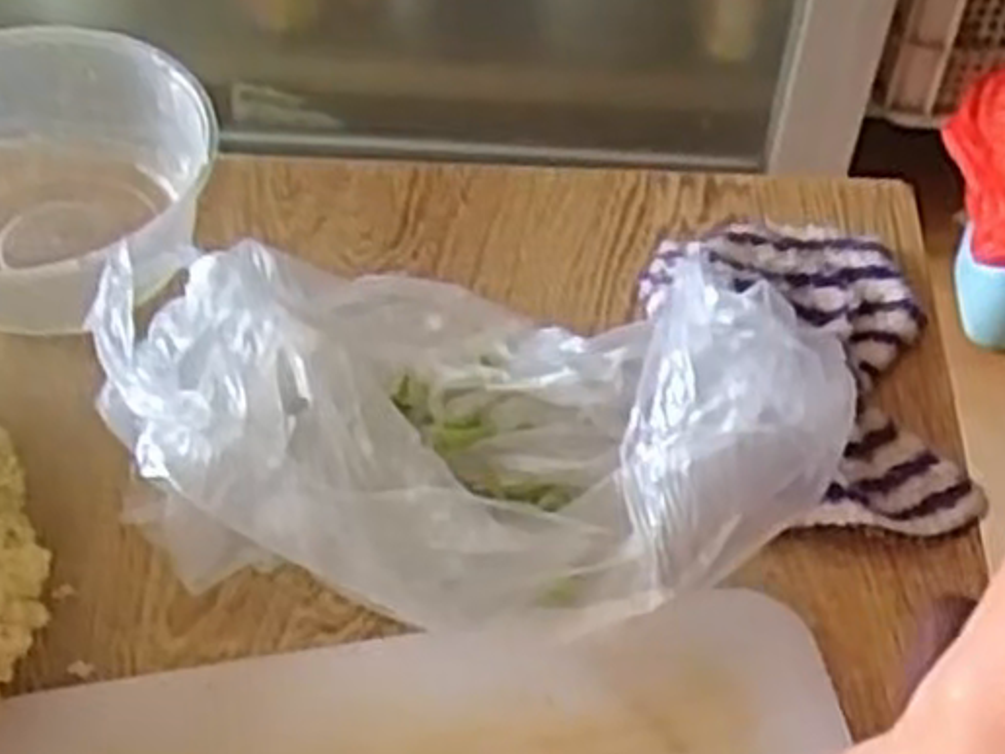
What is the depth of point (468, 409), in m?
0.448
